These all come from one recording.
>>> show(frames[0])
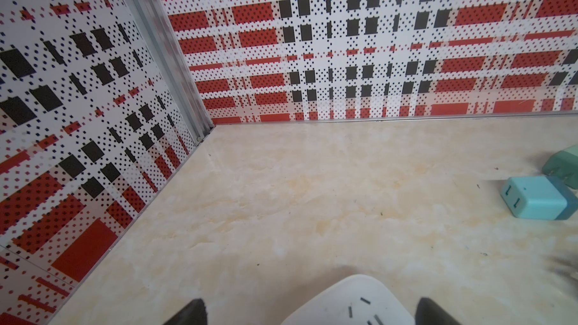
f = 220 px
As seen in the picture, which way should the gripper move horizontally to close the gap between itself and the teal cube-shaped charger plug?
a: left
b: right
b: right
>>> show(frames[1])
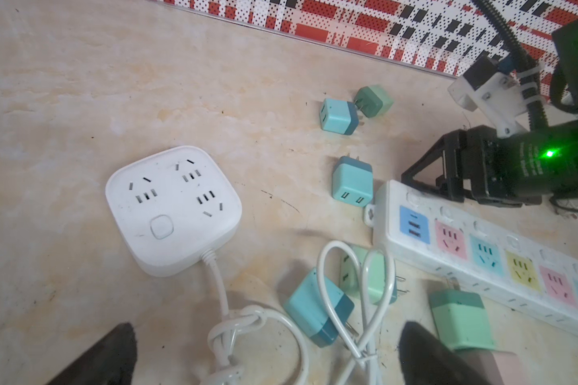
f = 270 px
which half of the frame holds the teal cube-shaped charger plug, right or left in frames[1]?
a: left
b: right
b: right
